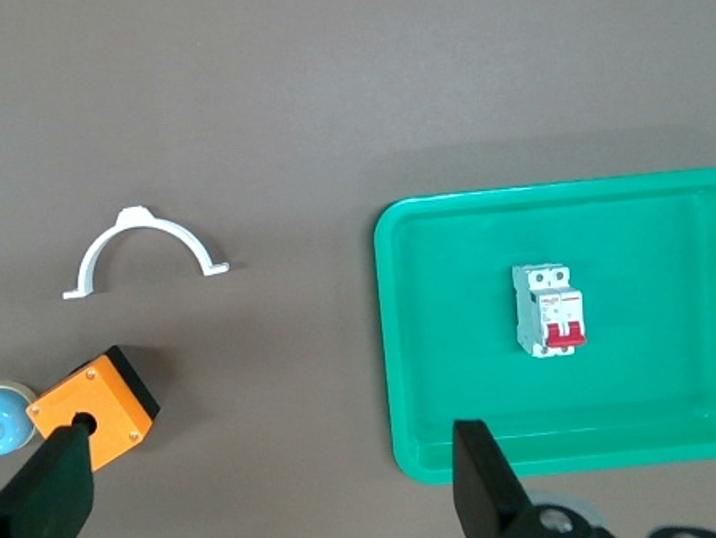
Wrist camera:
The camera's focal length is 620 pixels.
Sweeping right in the camera image, does the gripper travel away from or toward the breaker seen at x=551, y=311?
Options: away from | toward
Answer: toward
Which side of the white clip do I put my fingers on to slide it closer to the gripper, left or right, in the camera view?
Options: left | right
Answer: left
In the image, which direction should the white clip be nudged to increase its distance from the breaker, right or left?
Options: left | right
Answer: left
